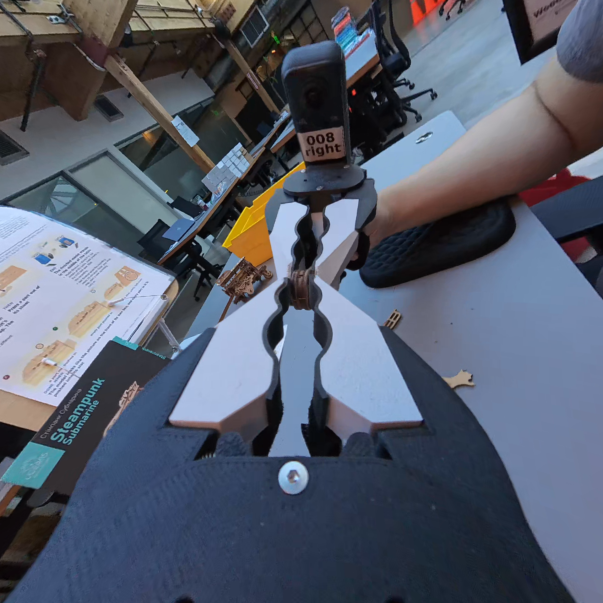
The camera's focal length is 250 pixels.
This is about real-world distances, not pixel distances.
Distance (the spot at [189, 222], the spot at [285, 187]) - 2.94 m.
Distance (the spot at [426, 410], the spot at [367, 100]) - 2.35 m.
Distance (the spot at [112, 83], the spot at [288, 156]) - 3.62 m.
camera range gap the spot at [288, 156] over the spot at [426, 410] - 4.82 m.
camera-to-spot at [285, 187] distance - 0.23 m.
measured depth of the spot at [367, 100] - 1.83 m.
the spot at [277, 263] camera depth - 0.17 m.
distance from camera to the spot at [112, 83] - 4.83 m.
